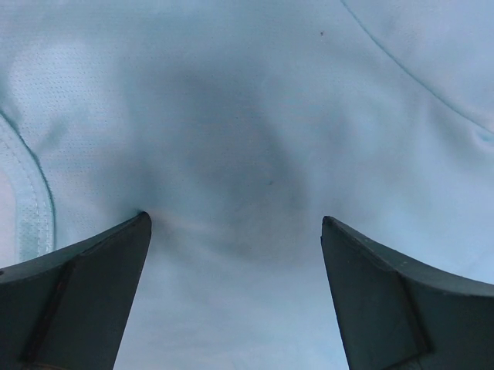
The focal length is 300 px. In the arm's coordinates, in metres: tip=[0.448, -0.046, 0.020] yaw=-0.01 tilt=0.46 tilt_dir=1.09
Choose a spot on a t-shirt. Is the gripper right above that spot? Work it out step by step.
T-shirt: pixel (242, 121)
Spot straight below the gripper: (230, 212)
Error right in the picture: about 0.006 m
Error up in the picture: about 0.049 m
Picture right, in the arm's axes = (cos(yaw), sin(yaw)) = (cos(-0.01), sin(-0.01)) = (1.000, -0.010)
Picture up, in the arm's axes = (-sin(yaw), cos(yaw)) = (0.010, 1.000)
Move = error right * picture right + error up * picture up = 0.006 * (1.000, -0.010) + 0.049 * (0.010, 1.000) = (0.006, 0.049) m
Goal = tip + move = (0.448, -0.046) + (0.006, 0.049) = (0.454, 0.003) m
Distance to move = sqrt(0.006^2 + 0.049^2) = 0.049 m
Lined up (within 0.02 m)? 0.049 >= 0.02, so no
